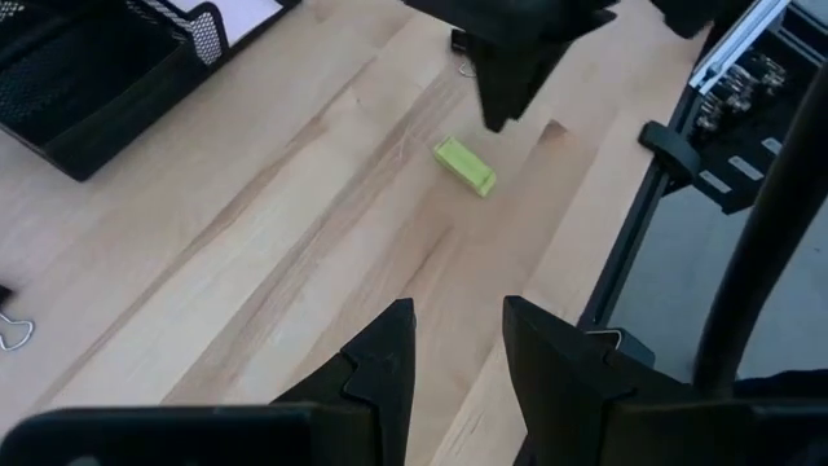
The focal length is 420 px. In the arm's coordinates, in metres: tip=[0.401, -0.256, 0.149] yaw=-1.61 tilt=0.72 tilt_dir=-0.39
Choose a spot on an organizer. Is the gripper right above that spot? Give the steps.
Organizer: at (105, 58)
Spot straight below the gripper: (360, 347)
Offset right in the picture ≈ -0.170 m
Offset up in the picture ≈ 0.173 m
Picture right, in the arm's axes = (cos(yaw), sin(yaw)) = (cos(-1.61), sin(-1.61)) = (-0.039, -0.999)
Picture up, in the arm's axes = (-sin(yaw), cos(yaw)) = (0.999, -0.039)
Move = offset right × picture right + offset up × picture up = -0.170 × (-0.039, -0.999) + 0.173 × (0.999, -0.039) = (0.179, 0.163) m
Goal = tip + move = (0.401, -0.256) + (0.179, 0.163) = (0.580, -0.093) m
Length of the move = √(0.179² + 0.163²) = 0.242 m
Lined up (within 0.02 m)? 0.242 ≥ 0.02, so no
